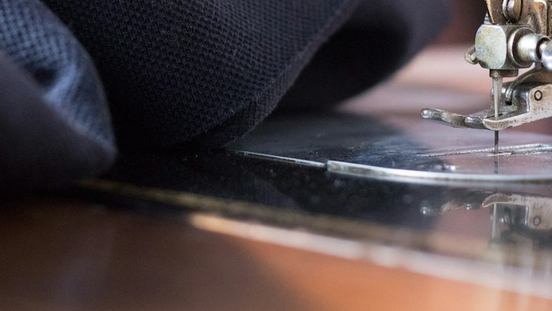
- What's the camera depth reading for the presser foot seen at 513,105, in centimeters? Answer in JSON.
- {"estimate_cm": 37}
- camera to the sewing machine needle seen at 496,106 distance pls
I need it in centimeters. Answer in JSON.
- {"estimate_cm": 37}
